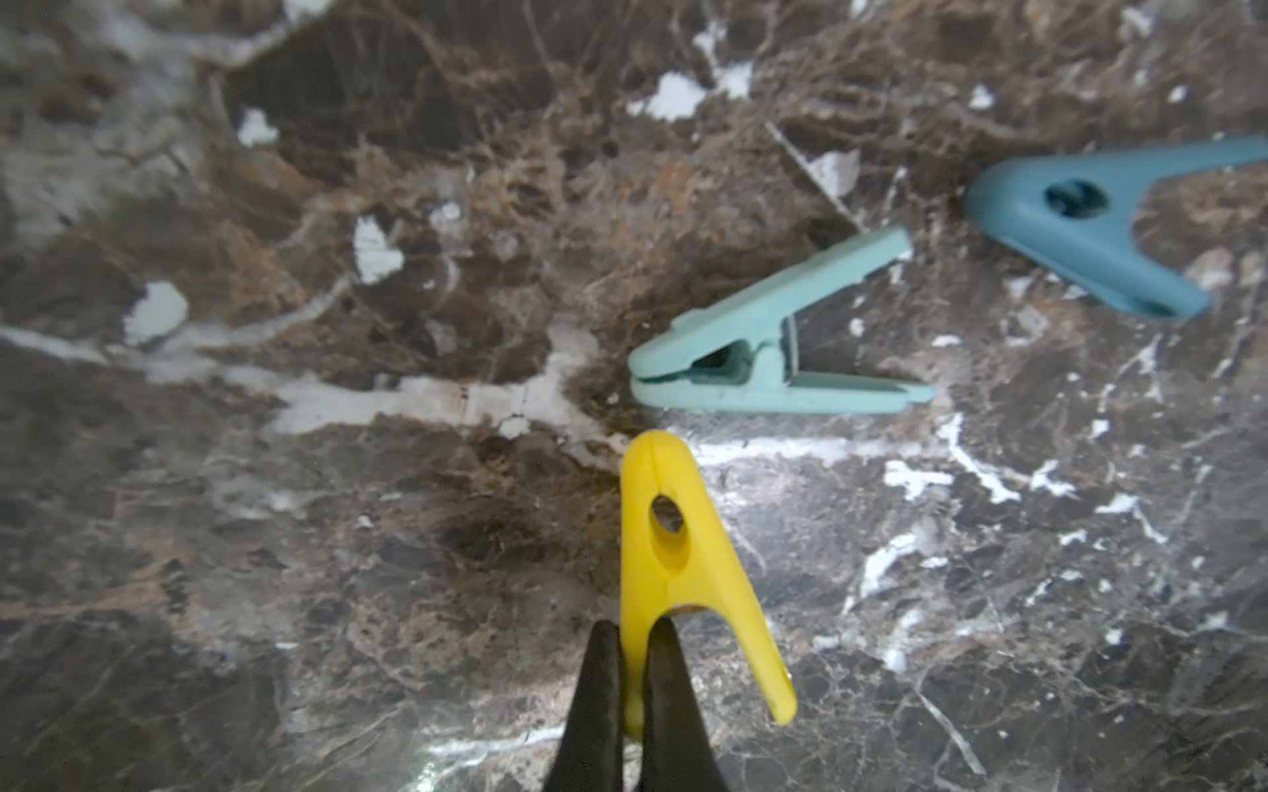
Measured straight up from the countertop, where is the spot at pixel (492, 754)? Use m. 0.000 meters.
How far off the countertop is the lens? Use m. 0.092 meters.
